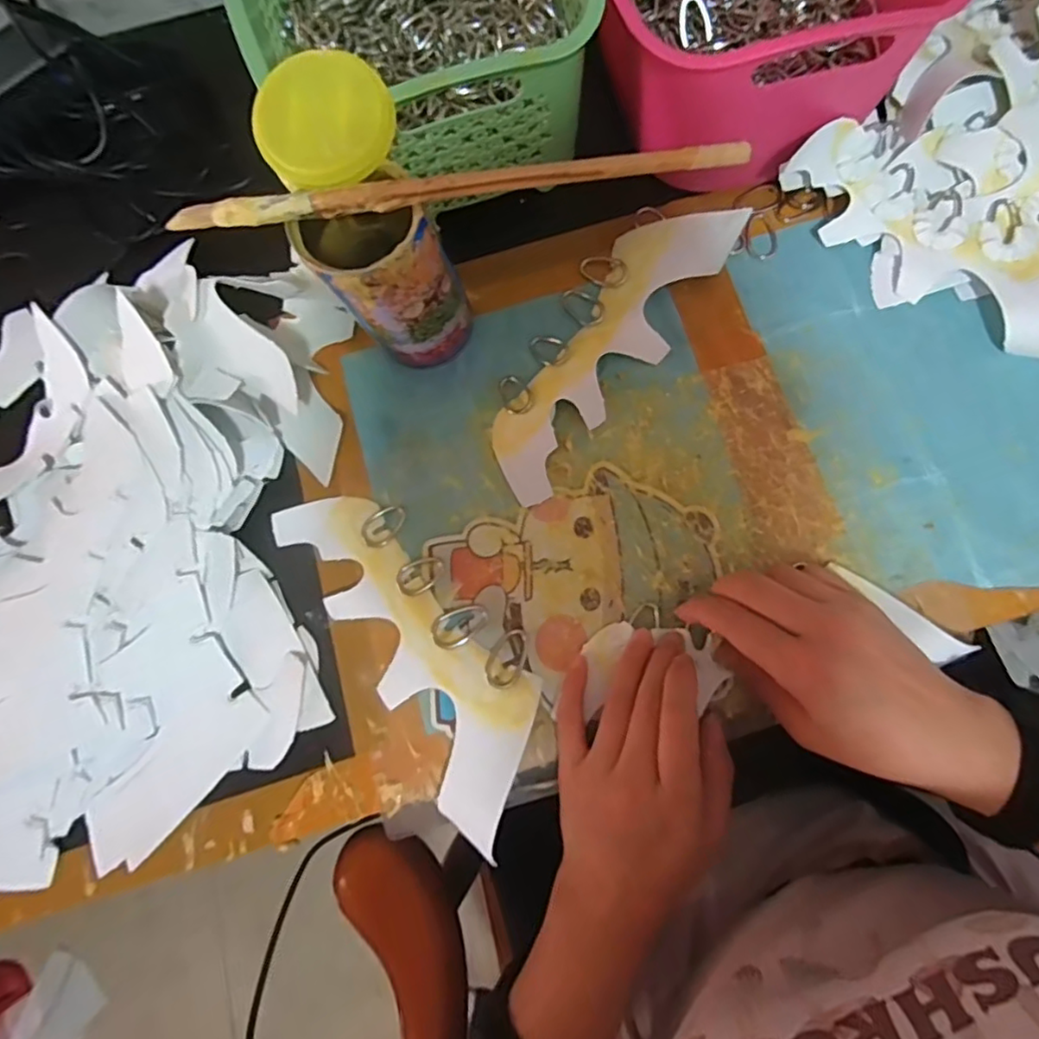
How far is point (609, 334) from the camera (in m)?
0.368
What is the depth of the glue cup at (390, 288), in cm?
34.8
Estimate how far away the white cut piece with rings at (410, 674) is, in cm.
35.5
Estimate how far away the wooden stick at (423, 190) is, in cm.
28.1
